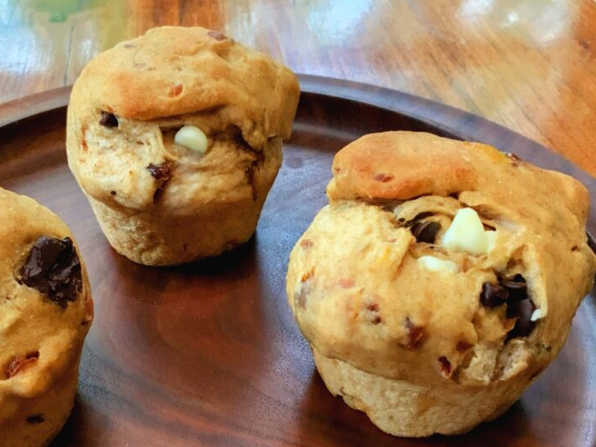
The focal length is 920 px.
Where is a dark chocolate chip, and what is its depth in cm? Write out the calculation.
Position in the image: (54, 270)
Endpoints: (39, 237), (67, 306)
Size in pixels = sqrt((67 - 39)^2 + (306 - 237)^2) = 74 px
True size: about 1.7 cm
Depth = focal length * true size / size in pixels = 920 * 1.7 / 74 = 21.1 cm
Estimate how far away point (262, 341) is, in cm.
24.5
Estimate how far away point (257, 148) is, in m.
0.250
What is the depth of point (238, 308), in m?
0.255
